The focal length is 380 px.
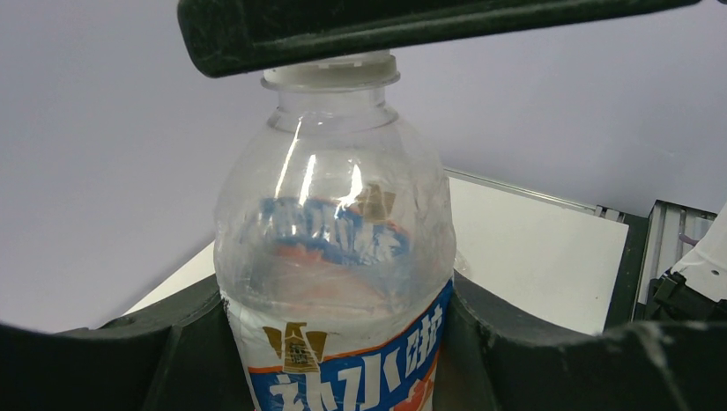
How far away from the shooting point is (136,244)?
2.186ft

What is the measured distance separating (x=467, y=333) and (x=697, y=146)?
785mm

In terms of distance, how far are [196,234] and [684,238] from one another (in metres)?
0.906

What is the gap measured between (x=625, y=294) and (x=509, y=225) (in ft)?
0.707

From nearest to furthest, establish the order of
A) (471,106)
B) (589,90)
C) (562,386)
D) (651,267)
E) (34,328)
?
1. (562,386)
2. (34,328)
3. (651,267)
4. (589,90)
5. (471,106)

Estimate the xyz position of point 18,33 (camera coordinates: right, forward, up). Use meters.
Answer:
(-0.423, 0.460, 0.212)

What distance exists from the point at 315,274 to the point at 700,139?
798 mm

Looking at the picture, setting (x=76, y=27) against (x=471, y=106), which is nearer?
(x=76, y=27)

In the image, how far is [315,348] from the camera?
82 millimetres

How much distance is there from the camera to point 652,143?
669mm

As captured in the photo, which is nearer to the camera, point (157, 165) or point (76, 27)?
point (76, 27)

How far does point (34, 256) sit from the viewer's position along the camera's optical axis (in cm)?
54.1

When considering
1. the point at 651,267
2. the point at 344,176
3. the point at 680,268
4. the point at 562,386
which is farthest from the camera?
the point at 651,267

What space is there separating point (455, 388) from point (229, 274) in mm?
58

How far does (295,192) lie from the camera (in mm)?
80

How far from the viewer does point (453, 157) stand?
931 millimetres

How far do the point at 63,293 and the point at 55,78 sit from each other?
327 mm

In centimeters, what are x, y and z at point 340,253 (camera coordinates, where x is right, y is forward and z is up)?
(-0.5, 7.9, -1.0)

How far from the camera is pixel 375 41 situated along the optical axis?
0.065 m

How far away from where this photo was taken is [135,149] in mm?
617

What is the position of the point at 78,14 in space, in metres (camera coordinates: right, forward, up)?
(-0.382, 0.503, 0.257)

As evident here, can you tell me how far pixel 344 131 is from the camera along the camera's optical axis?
83 millimetres
